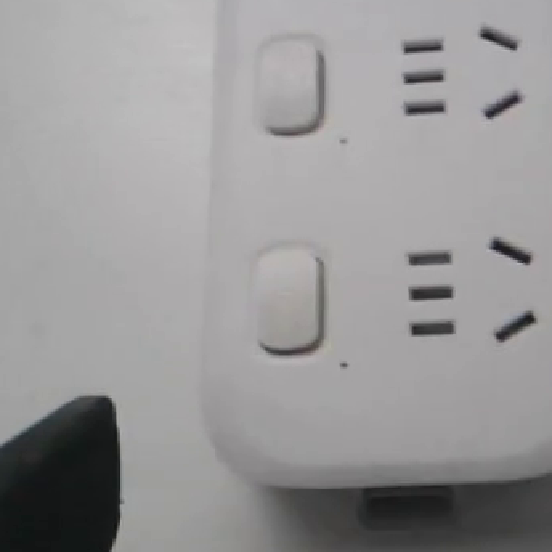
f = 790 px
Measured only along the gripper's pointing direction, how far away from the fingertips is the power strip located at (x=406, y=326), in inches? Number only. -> 0.9
